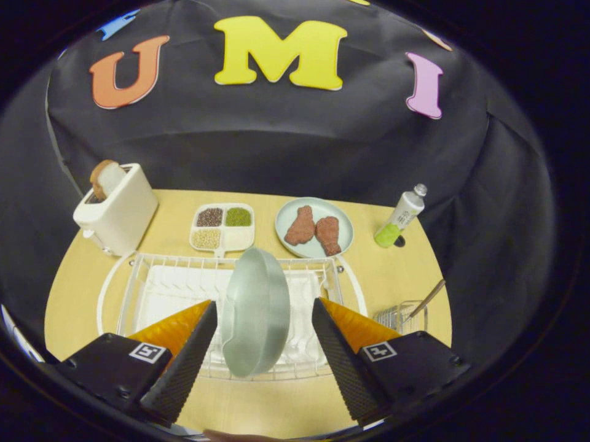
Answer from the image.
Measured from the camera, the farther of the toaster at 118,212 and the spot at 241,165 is the spot at 241,165.
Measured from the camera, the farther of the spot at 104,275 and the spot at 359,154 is the spot at 359,154.
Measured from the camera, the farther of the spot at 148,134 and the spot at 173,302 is the spot at 148,134.
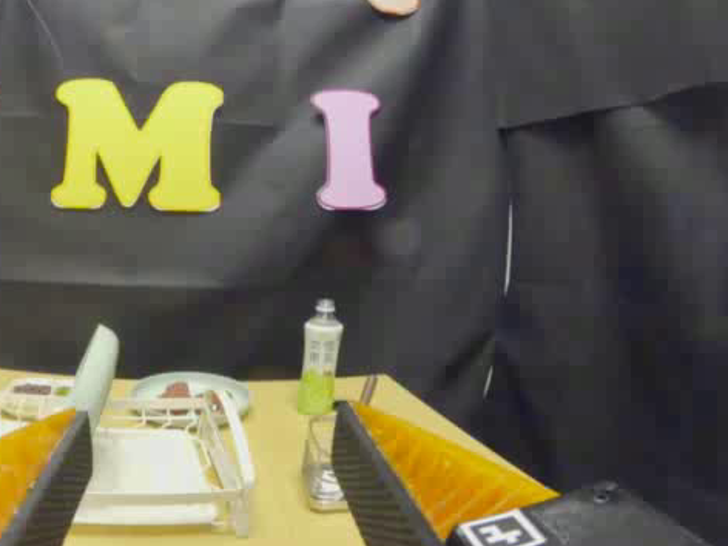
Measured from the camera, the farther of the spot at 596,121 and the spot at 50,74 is the spot at 596,121.
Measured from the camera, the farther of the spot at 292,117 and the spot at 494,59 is the spot at 494,59.
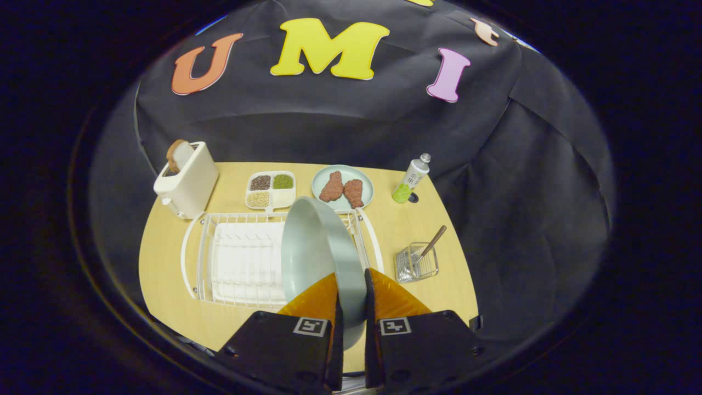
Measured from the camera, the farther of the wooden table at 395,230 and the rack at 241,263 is the wooden table.
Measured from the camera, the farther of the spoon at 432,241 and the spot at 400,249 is the spot at 400,249.
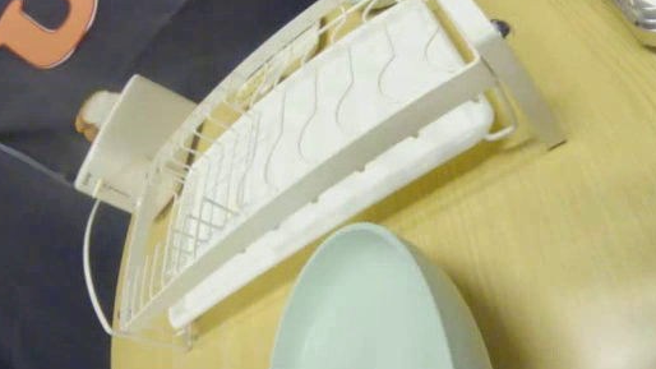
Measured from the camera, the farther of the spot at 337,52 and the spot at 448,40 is the spot at 337,52.
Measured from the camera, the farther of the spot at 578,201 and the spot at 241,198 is the spot at 241,198.
